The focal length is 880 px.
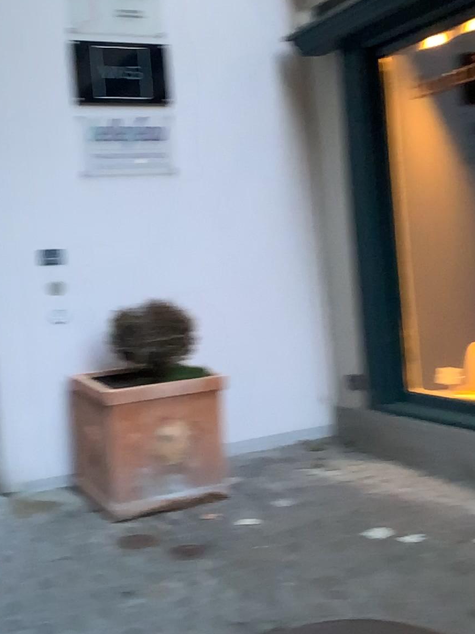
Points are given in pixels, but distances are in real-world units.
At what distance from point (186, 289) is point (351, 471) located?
123 centimetres

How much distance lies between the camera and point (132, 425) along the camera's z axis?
153 inches

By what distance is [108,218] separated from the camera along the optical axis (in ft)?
14.4

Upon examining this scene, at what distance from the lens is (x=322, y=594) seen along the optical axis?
2927mm

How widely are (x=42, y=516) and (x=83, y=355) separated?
84 centimetres

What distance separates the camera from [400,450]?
4.26 m

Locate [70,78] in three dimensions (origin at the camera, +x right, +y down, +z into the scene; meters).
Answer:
(-0.82, -1.17, 4.28)

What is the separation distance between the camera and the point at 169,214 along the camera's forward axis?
451 cm

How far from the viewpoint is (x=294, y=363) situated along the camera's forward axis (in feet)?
15.6

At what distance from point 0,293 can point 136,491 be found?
1.16 m

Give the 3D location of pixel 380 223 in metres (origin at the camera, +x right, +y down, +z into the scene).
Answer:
(0.74, -0.49, 4.55)

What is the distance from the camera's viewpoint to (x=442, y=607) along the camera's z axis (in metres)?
2.77

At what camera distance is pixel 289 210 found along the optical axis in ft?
15.5

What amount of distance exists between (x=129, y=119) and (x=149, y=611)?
2519 mm

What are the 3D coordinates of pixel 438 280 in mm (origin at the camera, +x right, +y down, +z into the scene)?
(1005, -181, 4401)

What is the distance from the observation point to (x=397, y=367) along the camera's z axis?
4.61m
